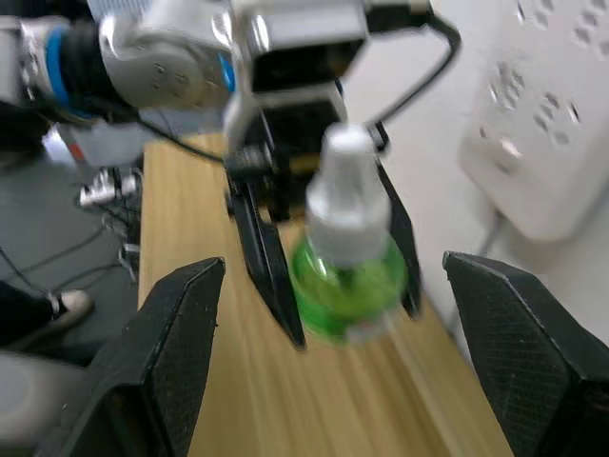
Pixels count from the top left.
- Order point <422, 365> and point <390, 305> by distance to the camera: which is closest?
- Point <390, 305>.
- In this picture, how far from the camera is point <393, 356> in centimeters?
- Approx. 33.6cm.
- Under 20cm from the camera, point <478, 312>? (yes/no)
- Yes.
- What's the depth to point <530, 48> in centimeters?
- Approx. 18.5cm.
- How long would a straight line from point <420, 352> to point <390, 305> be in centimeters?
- Approx. 22.5cm.
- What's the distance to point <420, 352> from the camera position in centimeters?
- Approx. 34.0cm.
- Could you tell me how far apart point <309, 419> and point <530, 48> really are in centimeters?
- Approx. 29.2cm.
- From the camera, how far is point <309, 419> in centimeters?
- Approx. 29.7cm.
